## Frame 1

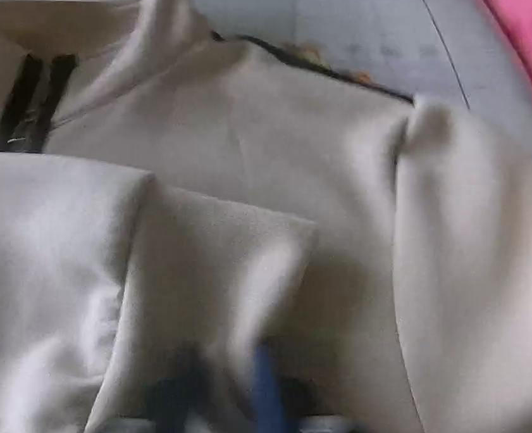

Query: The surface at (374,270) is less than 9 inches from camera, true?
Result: yep
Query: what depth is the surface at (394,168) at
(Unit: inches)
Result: 5.7
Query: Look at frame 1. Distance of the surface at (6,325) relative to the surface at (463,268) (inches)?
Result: 6.6
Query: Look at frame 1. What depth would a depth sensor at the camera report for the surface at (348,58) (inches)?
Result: 8.5
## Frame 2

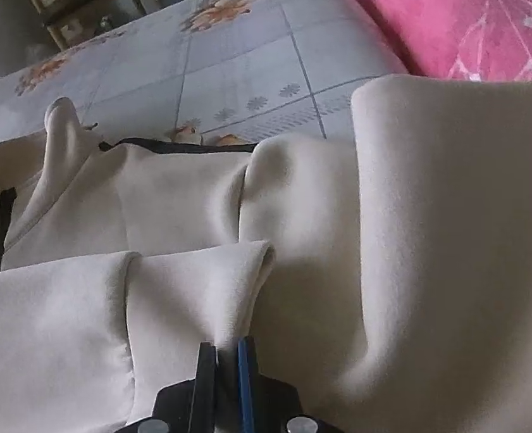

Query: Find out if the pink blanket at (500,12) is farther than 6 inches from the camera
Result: yep
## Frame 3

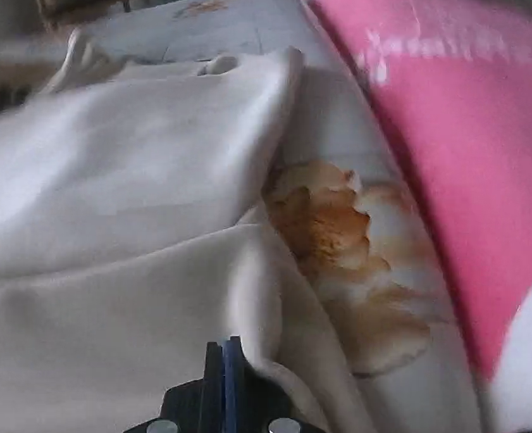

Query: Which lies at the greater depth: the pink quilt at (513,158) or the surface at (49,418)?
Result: pink quilt at (513,158)
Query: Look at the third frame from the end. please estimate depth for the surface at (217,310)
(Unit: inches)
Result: 4.7
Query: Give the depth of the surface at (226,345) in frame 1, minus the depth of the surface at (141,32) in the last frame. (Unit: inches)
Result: -13.1
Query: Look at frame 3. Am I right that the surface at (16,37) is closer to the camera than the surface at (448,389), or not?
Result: nope
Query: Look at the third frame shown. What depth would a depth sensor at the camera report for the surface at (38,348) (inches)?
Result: 4.8
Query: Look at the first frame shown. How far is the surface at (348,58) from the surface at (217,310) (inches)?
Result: 6.6
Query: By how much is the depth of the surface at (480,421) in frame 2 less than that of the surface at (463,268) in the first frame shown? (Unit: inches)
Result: 0.9
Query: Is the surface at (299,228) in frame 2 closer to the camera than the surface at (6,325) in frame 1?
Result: nope
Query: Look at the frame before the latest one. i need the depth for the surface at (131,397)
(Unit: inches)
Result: 5.2
